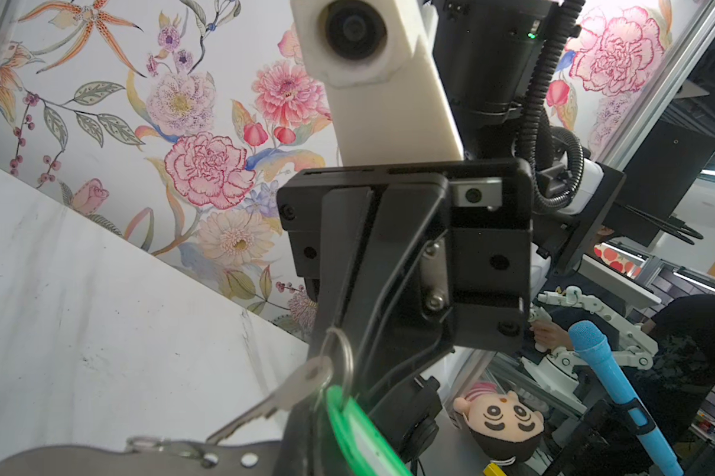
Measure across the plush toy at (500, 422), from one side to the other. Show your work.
True span: about 10.3 cm
Edges: (475, 441), (524, 405)
Span in the image = sqrt((524 - 475)^2 + (441 - 405)^2) = 61 px
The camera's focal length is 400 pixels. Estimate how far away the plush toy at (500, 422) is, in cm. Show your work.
Depth = focal length * true span / span in the image = 400 * 10.3 / 61 = 67.5 cm
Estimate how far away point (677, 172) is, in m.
0.796
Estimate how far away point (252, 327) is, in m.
0.644
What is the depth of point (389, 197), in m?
0.143
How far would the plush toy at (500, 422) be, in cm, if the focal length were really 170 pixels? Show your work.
Depth = focal length * true span / span in the image = 170 * 10.3 / 61 = 28.7 cm
